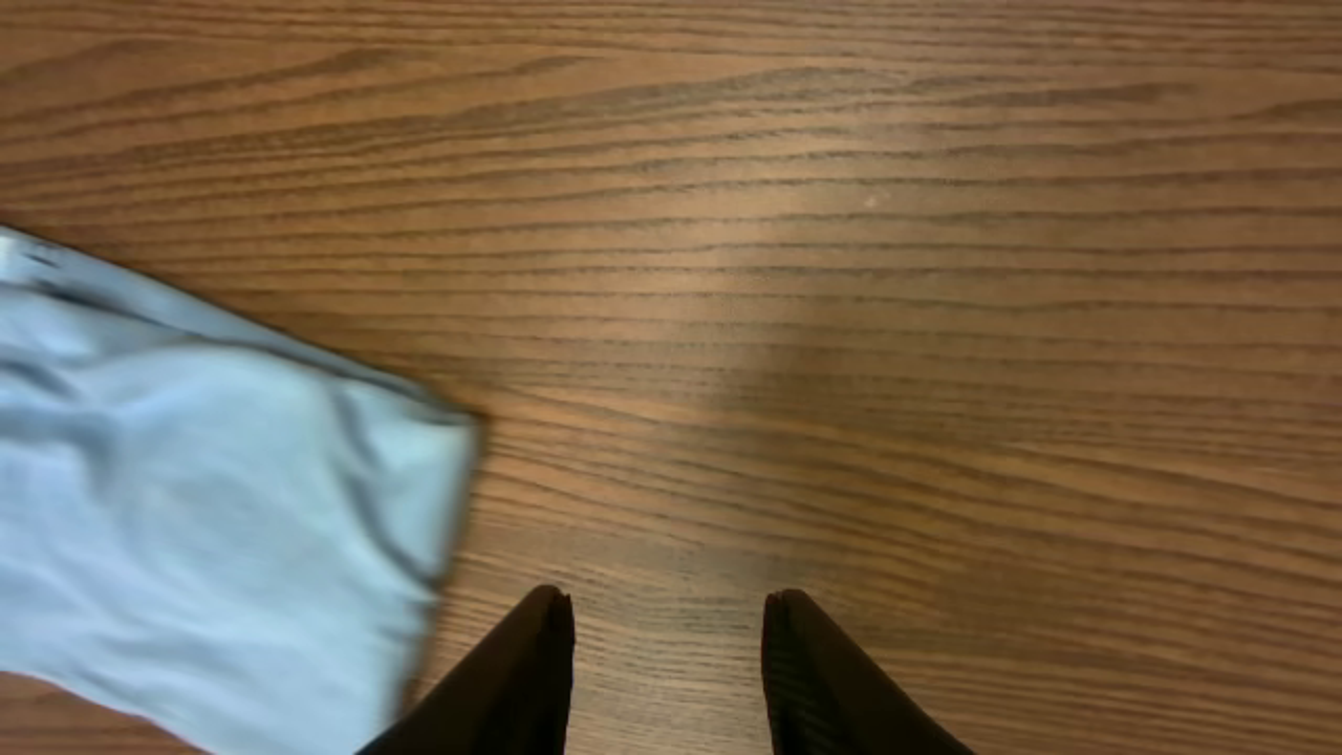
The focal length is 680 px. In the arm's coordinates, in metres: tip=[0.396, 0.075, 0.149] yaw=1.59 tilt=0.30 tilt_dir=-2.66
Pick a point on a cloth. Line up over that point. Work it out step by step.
Cloth: at (235, 470)
Going straight down, the gripper lands at: (725, 401)
Offset right in the picture ≈ -0.202 m
Offset up in the picture ≈ -0.035 m
Picture right, in the arm's axes = (cos(yaw), sin(yaw)) = (cos(1.59), sin(1.59)) = (-0.019, 1.000)
Picture up, in the arm's axes = (-sin(yaw), cos(yaw)) = (-1.000, -0.019)
Move = offset right × picture right + offset up × picture up = -0.202 × (-0.019, 1.000) + (-0.035) × (-1.000, -0.019) = (0.039, -0.201) m
Goal = tip + move = (0.396, 0.075) + (0.039, -0.201) = (0.435, -0.126) m
Length of the move = √(0.039² + (-0.201)²) = 0.205 m
Lined up already (within 0.02 m)? 0.205 ≥ 0.02, so no
